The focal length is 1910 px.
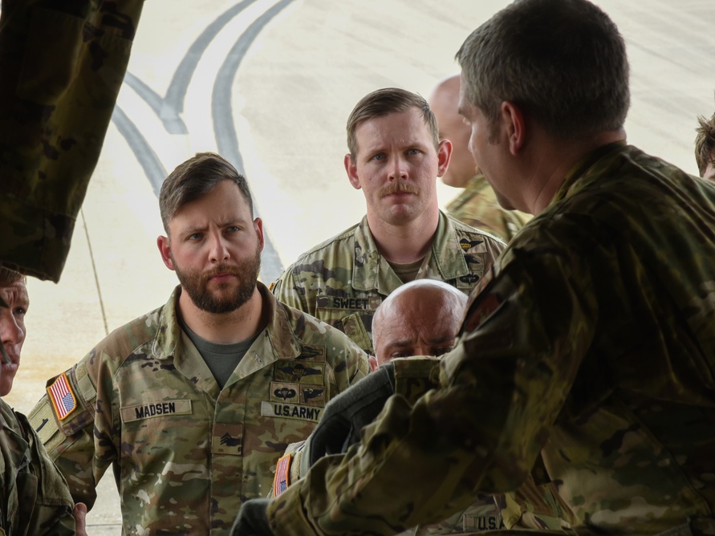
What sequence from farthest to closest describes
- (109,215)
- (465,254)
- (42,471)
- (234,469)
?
(109,215) → (465,254) → (234,469) → (42,471)

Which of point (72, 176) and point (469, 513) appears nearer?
point (72, 176)

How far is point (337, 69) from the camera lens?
23.2 metres

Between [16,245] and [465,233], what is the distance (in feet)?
16.3

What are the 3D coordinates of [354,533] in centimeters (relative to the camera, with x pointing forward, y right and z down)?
(290, 0, 40)

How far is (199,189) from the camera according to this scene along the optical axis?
6347mm

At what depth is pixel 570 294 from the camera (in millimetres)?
2795

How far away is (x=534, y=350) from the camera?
271cm

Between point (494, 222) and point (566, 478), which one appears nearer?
point (566, 478)

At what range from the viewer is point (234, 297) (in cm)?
621

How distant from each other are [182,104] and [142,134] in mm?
1464

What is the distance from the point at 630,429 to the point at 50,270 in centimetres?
93

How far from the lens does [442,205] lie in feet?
55.2

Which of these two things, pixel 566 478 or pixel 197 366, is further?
pixel 197 366

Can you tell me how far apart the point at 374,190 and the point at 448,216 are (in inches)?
26.9

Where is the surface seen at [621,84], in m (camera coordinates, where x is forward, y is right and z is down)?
(3.28, 0.45, -0.32)

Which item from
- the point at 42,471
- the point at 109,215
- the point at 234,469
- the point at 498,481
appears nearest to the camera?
the point at 498,481

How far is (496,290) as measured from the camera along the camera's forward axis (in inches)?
112

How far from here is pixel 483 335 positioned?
2.77 meters

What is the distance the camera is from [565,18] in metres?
3.25

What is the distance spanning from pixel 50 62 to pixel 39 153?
0.15 meters

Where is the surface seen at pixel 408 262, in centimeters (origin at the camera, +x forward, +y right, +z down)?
(765, 21, -2)

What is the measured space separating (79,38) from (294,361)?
336 cm
